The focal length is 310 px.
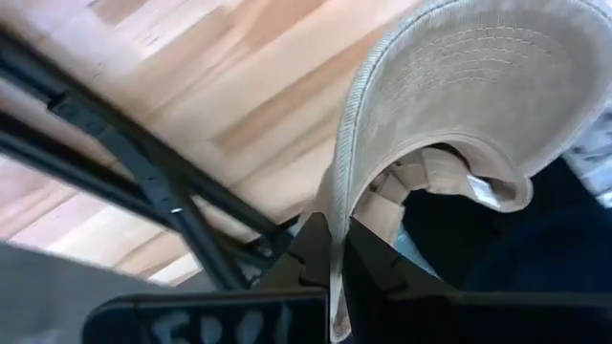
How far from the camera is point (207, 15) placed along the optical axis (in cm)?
21.1

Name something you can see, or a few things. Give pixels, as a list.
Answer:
- dark cap (564, 249)
- tan cap (478, 86)

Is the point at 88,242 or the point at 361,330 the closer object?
the point at 361,330

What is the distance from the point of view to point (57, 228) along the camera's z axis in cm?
29.7

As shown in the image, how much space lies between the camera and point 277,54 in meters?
0.250

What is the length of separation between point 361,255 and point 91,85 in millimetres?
233

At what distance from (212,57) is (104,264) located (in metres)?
0.285

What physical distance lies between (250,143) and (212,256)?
114mm

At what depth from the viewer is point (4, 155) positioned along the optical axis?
21.5 centimetres

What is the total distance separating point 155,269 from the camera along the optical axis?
40.5cm

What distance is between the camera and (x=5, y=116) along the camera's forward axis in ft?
0.671

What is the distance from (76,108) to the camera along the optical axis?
0.667ft

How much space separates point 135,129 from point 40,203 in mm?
120

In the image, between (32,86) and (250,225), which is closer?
(32,86)

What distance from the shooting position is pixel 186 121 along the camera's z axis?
0.866 feet

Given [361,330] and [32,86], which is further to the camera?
[32,86]

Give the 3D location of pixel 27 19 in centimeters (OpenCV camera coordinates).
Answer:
(-16.4, -9.0, 17.9)

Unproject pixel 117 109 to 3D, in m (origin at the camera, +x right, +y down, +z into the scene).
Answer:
(-0.145, -0.049, 0.232)
